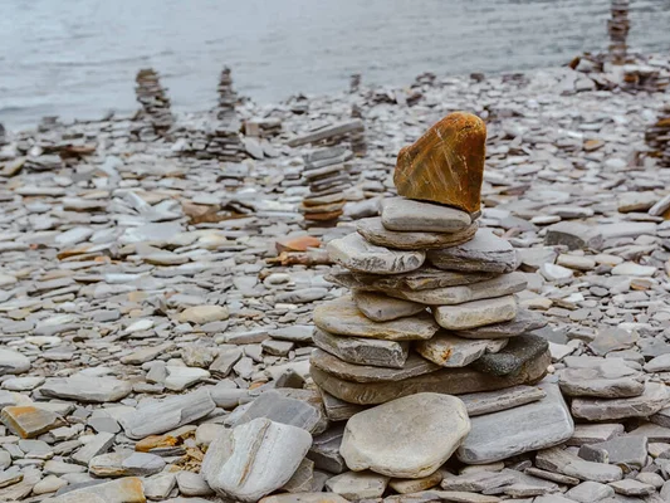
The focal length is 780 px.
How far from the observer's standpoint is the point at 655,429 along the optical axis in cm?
424

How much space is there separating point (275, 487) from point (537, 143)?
1066 centimetres

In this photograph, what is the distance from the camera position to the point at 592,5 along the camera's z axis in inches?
1493

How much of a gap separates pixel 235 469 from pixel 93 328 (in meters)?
3.39

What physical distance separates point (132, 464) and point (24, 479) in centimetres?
57

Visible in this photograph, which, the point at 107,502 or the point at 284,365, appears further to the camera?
the point at 284,365

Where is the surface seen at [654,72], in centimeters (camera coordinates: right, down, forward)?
(701, -393, 1729)

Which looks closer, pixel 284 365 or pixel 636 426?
pixel 636 426

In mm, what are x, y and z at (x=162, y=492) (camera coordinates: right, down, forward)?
(-855, 1195, 3867)

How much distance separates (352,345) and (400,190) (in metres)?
0.96

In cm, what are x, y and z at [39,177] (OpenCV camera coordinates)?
(-503, -125, 1324)

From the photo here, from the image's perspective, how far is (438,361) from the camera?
161 inches

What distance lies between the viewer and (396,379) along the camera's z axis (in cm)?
410

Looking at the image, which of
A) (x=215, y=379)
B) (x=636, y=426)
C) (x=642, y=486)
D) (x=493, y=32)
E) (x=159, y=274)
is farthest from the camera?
(x=493, y=32)

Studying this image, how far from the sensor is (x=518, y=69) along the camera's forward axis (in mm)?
23361

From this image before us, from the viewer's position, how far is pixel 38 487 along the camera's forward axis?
400cm

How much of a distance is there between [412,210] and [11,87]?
2503 centimetres

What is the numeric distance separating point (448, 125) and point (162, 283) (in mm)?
4495

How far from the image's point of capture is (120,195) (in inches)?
463

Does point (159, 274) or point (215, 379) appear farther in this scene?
point (159, 274)

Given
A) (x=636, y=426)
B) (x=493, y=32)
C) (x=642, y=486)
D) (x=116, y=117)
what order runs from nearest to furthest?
(x=642, y=486)
(x=636, y=426)
(x=116, y=117)
(x=493, y=32)

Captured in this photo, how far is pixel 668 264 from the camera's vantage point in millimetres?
7142

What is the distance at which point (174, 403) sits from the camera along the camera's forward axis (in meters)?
4.88
